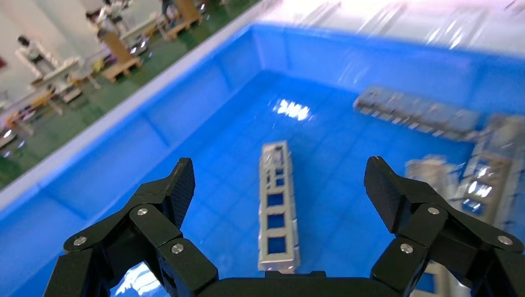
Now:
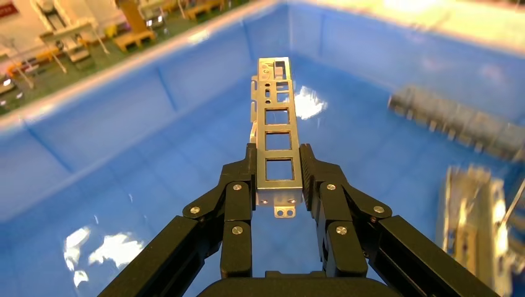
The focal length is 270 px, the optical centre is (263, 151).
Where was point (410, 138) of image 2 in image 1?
[378, 135]
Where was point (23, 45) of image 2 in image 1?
[17, 95]
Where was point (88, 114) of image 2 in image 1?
[92, 165]
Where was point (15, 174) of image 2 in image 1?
[40, 229]
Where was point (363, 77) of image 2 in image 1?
[331, 84]
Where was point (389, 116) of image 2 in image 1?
[357, 115]
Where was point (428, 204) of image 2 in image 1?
hidden
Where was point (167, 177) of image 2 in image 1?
hidden
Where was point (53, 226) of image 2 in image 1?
hidden
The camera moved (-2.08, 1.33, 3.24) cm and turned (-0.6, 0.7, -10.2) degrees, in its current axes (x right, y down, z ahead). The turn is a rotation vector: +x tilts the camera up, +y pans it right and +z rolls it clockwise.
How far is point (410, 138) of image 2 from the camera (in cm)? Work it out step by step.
Same point in image 1: (378, 135)
Lens distortion: small
Without the rotation = (378, 135) rotated by (0.6, -0.7, 10.2) degrees = (375, 152)
Parallax in x = 375 - 410 = -35 px
Pixels from centre = 375 - 263 = 112 px
Depth = (focal length * move right - pixels from centre * move ahead) / parallax = (270 * (-2.08) - 112 * 3.24) / (-35) = (-561.6 - 362.88) / (-35) = -924.48 / (-35) = 26.4 cm
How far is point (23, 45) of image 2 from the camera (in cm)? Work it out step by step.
Same point in image 1: (17, 95)
Lens distortion: small
Without the rotation = (17, 95) rotated by (0.6, -0.7, 10.2) degrees = (24, 48)
Parallax in y = 48 - 45 = 3 px, too small to triangulate
Depth ~ 316.6 cm
